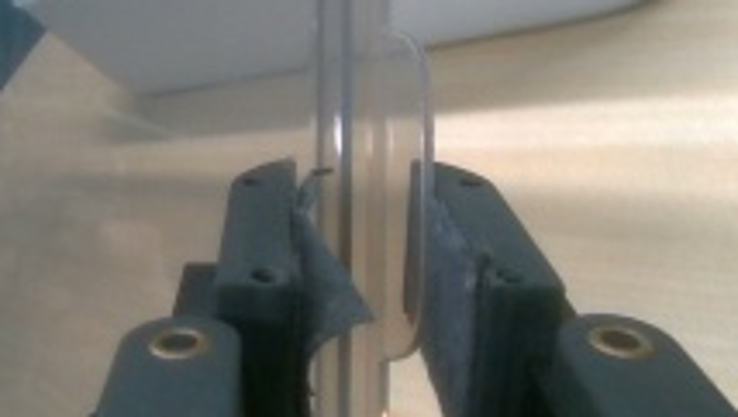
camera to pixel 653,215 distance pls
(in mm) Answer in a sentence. Pixel 653,215 is at a depth of 184 millimeters.
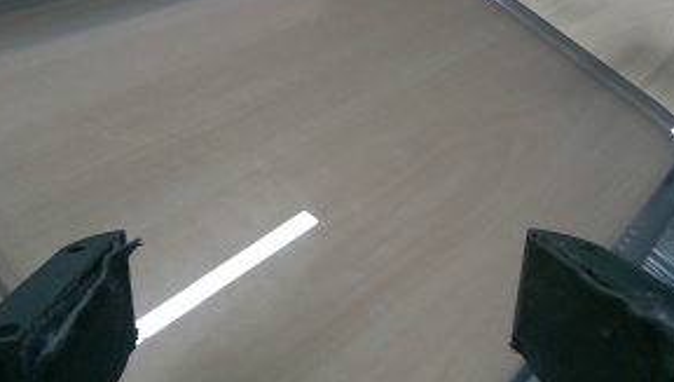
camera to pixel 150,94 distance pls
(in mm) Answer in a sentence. Pixel 150,94 is at a depth of 196 millimeters.
